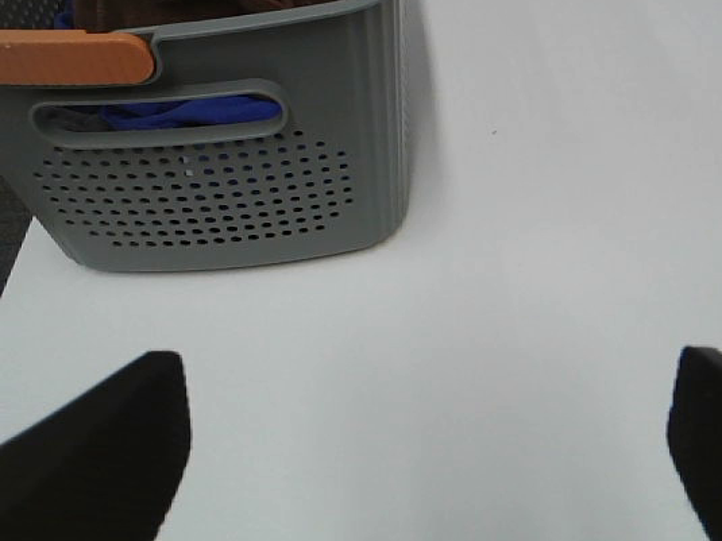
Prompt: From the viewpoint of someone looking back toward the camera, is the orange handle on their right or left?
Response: Right

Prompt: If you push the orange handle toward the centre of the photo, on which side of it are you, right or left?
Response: Left

